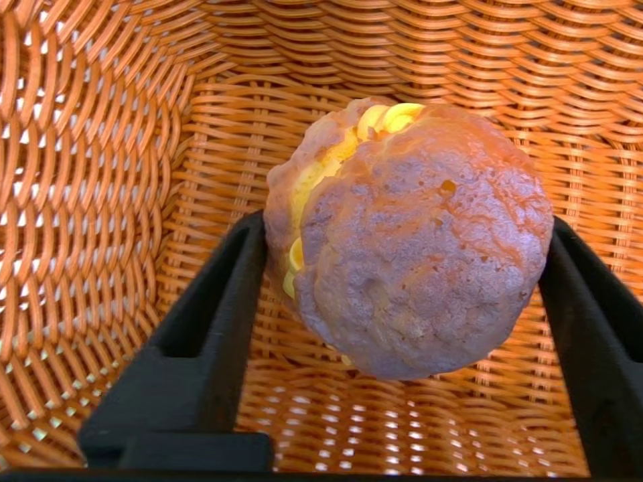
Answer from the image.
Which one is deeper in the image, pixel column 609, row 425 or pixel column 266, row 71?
pixel column 266, row 71
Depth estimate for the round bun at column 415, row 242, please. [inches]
3.4 inches
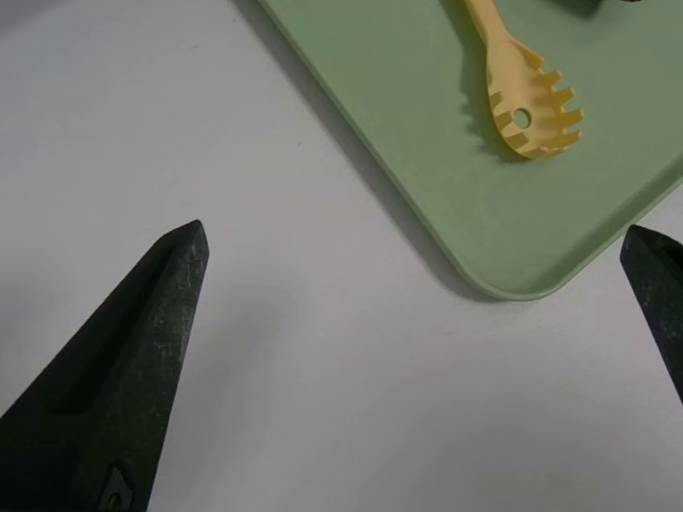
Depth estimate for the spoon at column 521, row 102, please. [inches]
10.0 inches
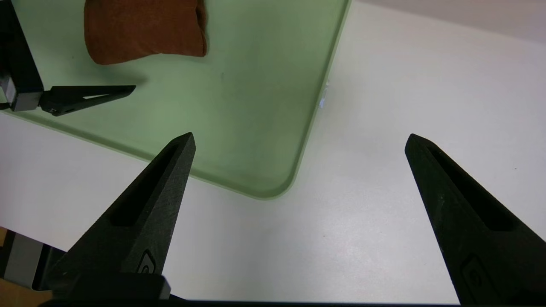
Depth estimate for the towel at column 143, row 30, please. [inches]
10.1 inches
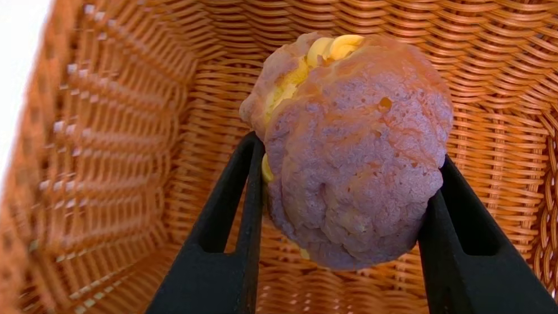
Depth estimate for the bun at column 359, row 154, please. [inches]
3.7 inches
